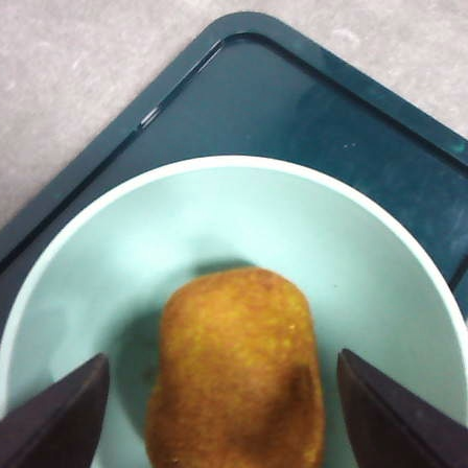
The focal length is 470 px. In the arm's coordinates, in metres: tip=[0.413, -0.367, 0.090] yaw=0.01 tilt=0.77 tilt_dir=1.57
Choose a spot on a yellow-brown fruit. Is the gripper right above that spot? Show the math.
Yellow-brown fruit: pixel (234, 380)
Where the gripper would land: (228, 371)
Offset right in the picture ≈ 0.002 m
Offset up in the picture ≈ -0.002 m
Picture right, in the arm's axes = (cos(yaw), sin(yaw)) = (cos(0.01), sin(0.01)) = (1.000, 0.010)
Picture up, in the arm's axes = (-sin(yaw), cos(yaw)) = (-0.010, 1.000)
Move = offset right × picture right + offset up × picture up = 0.002 × (1.000, 0.010) + (-0.002) × (-0.010, 1.000) = (0.002, -0.002) m
Goal = tip + move = (0.413, -0.367) + (0.002, -0.002) = (0.415, -0.369) m
Length of the move = √(0.002² + (-0.002)²) = 0.003 m
Lined up (within 0.02 m)? 0.003 < 0.02, so yes
